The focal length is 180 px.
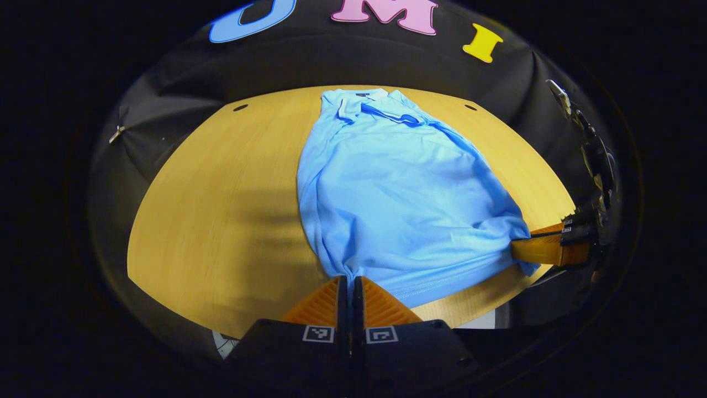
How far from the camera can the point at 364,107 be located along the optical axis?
0.33 meters

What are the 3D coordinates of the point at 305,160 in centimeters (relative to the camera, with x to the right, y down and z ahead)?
(-6.8, -6.3, 22.5)

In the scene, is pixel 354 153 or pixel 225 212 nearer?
pixel 225 212

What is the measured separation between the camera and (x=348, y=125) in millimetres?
288

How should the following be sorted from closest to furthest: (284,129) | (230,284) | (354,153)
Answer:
1. (230,284)
2. (354,153)
3. (284,129)

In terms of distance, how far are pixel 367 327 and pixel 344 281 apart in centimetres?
5.3

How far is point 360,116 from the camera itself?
1.027ft

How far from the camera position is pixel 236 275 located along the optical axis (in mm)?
132

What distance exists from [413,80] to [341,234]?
0.69 meters

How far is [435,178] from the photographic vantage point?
0.714 feet

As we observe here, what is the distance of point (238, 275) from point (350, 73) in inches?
26.61

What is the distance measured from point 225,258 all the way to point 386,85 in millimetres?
730

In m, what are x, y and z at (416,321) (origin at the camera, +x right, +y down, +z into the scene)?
(0.031, 0.071, 0.071)

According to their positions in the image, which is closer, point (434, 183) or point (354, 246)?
point (354, 246)

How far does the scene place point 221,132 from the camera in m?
0.30

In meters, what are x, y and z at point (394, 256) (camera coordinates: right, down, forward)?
(0.032, 0.051, 0.143)

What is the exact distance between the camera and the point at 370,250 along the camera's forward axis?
14.6 centimetres

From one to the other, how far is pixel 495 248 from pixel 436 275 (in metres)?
0.08

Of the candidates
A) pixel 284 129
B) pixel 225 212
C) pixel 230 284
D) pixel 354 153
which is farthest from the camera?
pixel 284 129

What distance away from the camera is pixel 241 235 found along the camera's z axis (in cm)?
16.0

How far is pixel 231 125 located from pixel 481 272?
0.57 m

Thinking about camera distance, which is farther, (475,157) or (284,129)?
(284,129)

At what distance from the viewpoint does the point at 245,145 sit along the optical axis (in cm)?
26.2
